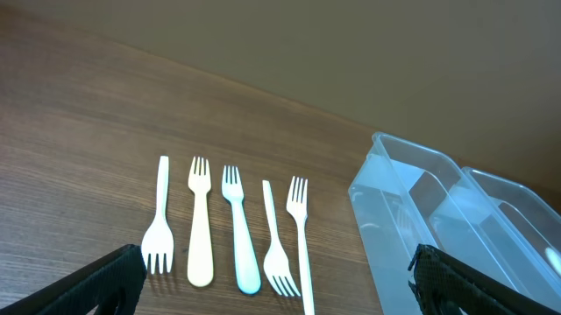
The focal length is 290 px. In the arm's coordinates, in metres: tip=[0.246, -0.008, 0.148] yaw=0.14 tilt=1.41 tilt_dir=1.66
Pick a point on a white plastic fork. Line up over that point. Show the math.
White plastic fork: pixel (156, 248)
Spot straight below the gripper: below the image
Gap right in the image ≈ -0.059 m
Gap up in the image ≈ 0.098 m
Image right, in the arm's axes = (cos(yaw), sin(yaw)) = (cos(0.14), sin(0.14)) = (0.990, 0.140)
Image up, in the arm's axes = (-sin(yaw), cos(yaw)) = (-0.140, 0.990)
Move = gap right × image right + gap up × image up = -0.059 × (0.990, 0.140) + 0.098 × (-0.140, 0.990) = (-0.072, 0.089) m
Target = tip + move = (0.246, -0.008) + (-0.072, 0.089) = (0.174, 0.081) m
Length of the move = √((-0.072)² + 0.089²) = 0.114 m
Lined up to begin with (within 0.02 m)? 0.114 ≥ 0.02, so no
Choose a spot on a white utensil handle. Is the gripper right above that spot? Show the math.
White utensil handle: pixel (199, 259)
Spot straight below the gripper: below the image
Gap right in the image ≈ -0.021 m
Gap up in the image ≈ 0.097 m
Image right, in the arm's axes = (cos(yaw), sin(yaw)) = (cos(0.14), sin(0.14)) = (0.990, 0.140)
Image up, in the arm's axes = (-sin(yaw), cos(yaw)) = (-0.140, 0.990)
Move = gap right × image right + gap up × image up = -0.021 × (0.990, 0.140) + 0.097 × (-0.140, 0.990) = (-0.034, 0.093) m
Target = tip + move = (0.246, -0.008) + (-0.034, 0.093) = (0.212, 0.085) m
Length of the move = √((-0.034)² + 0.093²) = 0.099 m
Lined up (within 0.02 m)? 0.099 ≥ 0.02, so no
